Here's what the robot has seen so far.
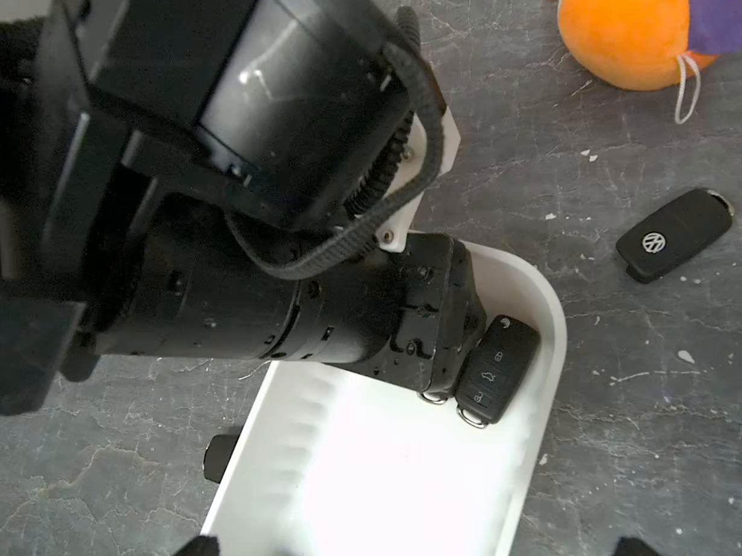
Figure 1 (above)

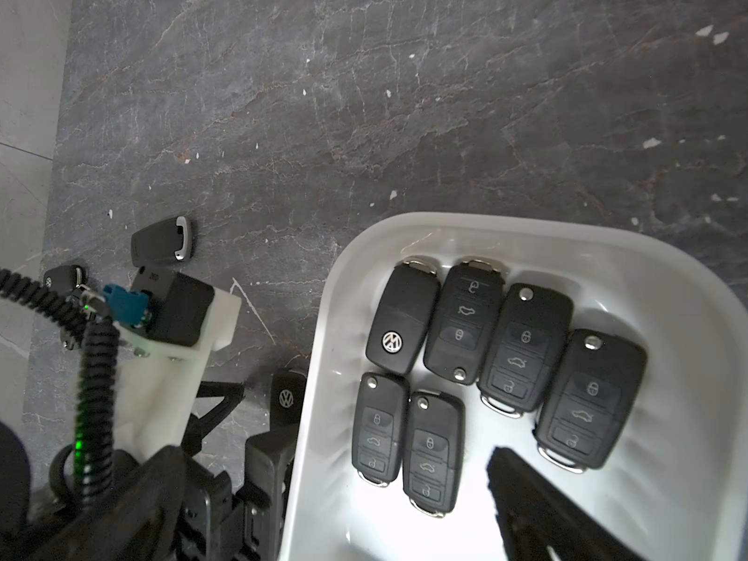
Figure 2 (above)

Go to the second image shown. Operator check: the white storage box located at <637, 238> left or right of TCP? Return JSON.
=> {"estimate": "right"}
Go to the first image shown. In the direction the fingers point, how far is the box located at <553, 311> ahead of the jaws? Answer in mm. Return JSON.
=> {"estimate_mm": 126}
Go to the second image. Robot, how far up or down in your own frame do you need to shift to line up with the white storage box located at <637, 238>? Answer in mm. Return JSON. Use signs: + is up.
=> {"up_mm": 49}
